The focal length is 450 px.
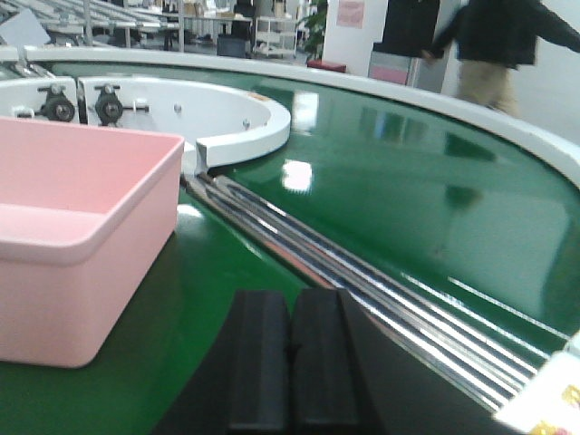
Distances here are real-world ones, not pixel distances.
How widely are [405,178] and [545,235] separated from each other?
0.720 feet

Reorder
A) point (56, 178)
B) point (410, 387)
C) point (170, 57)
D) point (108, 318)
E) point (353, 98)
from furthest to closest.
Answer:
point (170, 57)
point (353, 98)
point (56, 178)
point (108, 318)
point (410, 387)

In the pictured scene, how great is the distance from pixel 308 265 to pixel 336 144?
44.7 cm

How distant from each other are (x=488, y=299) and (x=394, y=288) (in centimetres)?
9.0

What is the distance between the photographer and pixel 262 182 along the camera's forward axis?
0.653 metres

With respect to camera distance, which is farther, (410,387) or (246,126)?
(246,126)

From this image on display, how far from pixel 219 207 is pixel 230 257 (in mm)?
121

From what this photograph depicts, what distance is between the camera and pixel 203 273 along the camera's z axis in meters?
0.422

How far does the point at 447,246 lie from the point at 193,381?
18.97 inches

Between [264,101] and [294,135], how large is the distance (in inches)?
5.11

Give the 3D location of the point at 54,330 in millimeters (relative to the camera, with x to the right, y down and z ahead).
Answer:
(-145, 79, 279)

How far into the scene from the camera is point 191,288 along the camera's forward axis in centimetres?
39.8

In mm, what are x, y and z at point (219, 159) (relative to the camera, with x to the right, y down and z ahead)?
(-102, -64, 662)

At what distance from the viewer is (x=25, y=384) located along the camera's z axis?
11.29 inches

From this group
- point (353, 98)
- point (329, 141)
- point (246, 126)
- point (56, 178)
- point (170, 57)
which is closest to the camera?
point (56, 178)

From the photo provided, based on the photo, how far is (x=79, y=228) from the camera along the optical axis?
0.467 meters

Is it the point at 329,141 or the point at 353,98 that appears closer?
the point at 329,141

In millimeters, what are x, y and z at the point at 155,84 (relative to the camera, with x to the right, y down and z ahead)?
(-319, -285, 1076)

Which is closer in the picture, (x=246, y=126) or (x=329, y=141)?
(x=329, y=141)

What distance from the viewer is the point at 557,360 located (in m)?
0.334

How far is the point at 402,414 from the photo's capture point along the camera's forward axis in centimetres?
6.9

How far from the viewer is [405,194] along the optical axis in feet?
2.161

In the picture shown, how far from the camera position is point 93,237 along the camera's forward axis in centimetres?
27.0
